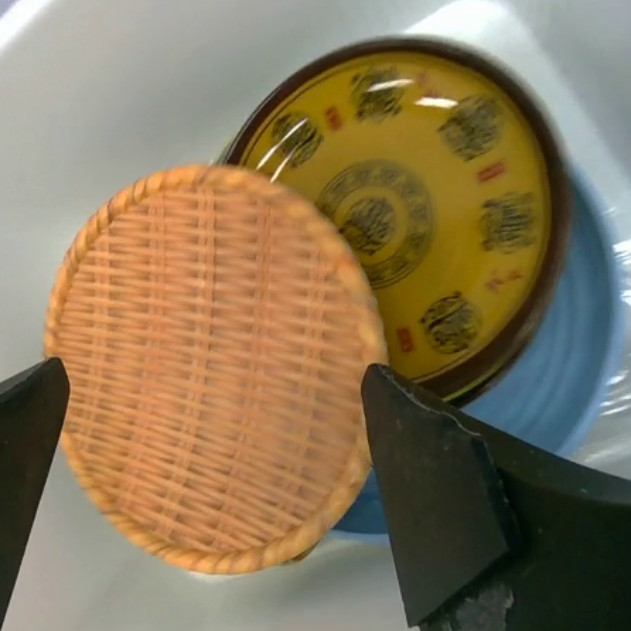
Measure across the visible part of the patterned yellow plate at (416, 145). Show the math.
Actual span ≈ 13.8 cm
Edges: (320, 60), (537, 322)
Apparent span = √((537 − 320)² + (322 − 60)²) = 340 px
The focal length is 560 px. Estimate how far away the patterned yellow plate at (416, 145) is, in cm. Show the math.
Distance = focal length × actual span ÷ apparent span = 560 × 13.8 ÷ 340 = 22.7 cm
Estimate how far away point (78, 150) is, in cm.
29.9
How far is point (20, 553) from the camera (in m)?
0.12
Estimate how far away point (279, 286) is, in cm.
21.9
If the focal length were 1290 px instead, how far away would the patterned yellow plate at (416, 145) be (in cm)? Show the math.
Distance = focal length × actual span ÷ apparent span = 1290 × 13.8 ÷ 340 = 52.4 cm
